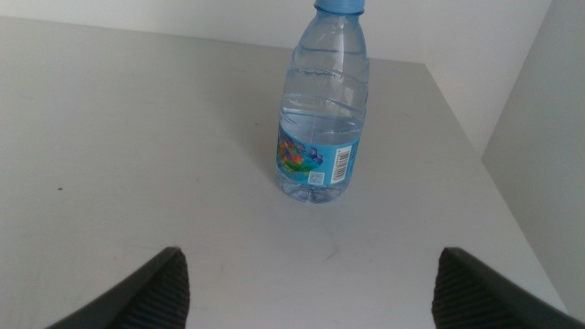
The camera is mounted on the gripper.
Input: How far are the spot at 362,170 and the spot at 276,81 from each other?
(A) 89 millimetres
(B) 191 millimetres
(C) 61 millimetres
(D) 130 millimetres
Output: B
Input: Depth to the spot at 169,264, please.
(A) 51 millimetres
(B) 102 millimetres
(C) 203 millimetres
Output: B
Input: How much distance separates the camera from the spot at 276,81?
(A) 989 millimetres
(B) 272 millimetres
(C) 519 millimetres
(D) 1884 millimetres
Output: C
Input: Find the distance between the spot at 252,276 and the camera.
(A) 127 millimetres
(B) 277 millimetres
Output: B
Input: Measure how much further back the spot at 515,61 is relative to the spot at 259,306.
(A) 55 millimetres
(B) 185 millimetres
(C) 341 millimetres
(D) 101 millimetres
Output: C
